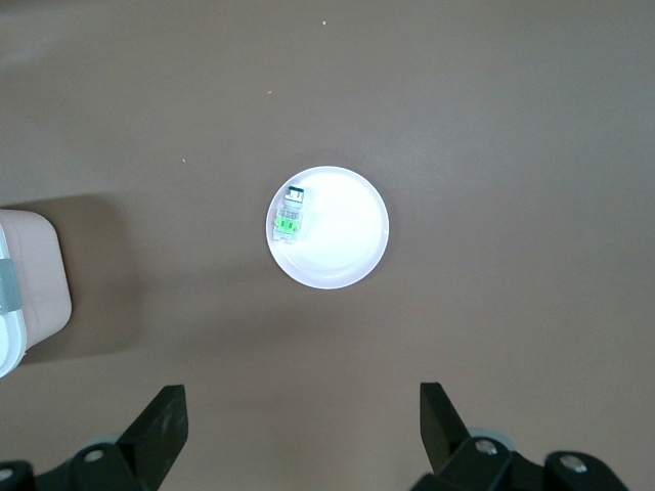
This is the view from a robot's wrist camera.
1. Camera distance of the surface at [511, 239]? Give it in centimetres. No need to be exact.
Roughly 60 cm
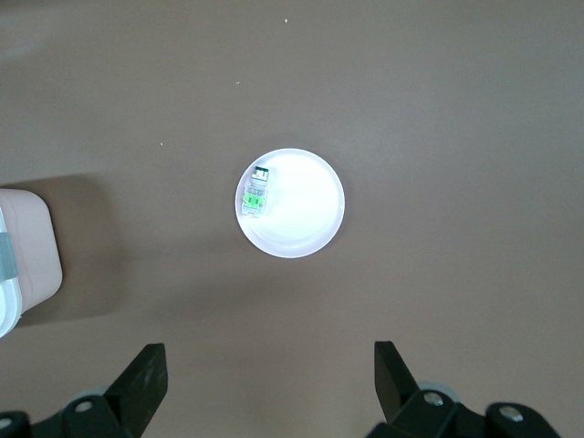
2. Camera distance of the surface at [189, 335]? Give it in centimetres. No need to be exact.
Roughly 64 cm
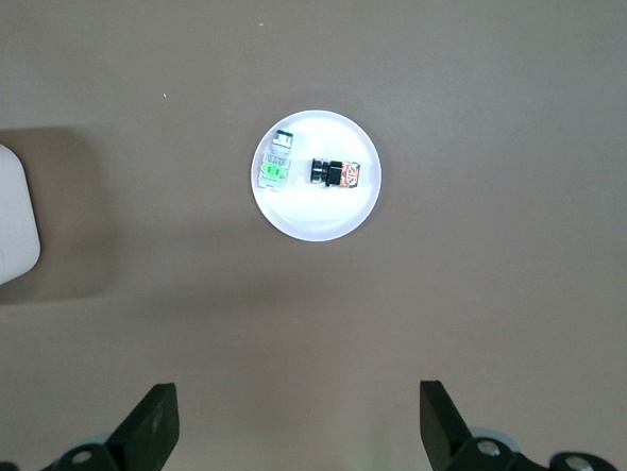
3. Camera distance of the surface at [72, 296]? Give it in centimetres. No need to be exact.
Roughly 64 cm
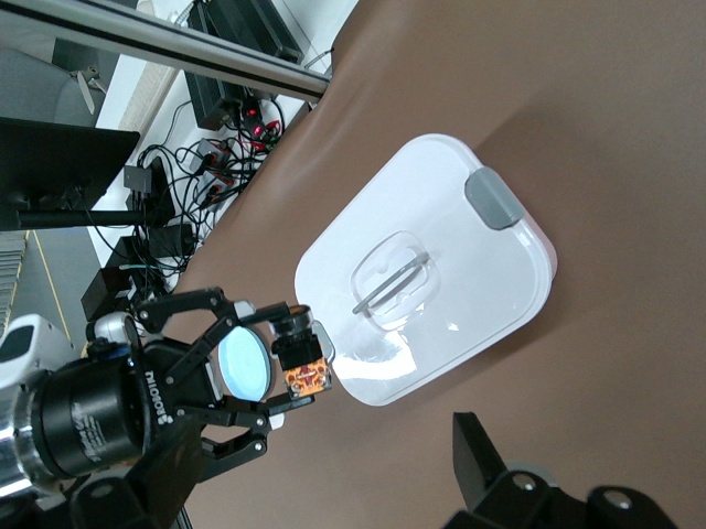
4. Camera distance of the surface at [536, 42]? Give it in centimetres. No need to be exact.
Roughly 53 cm
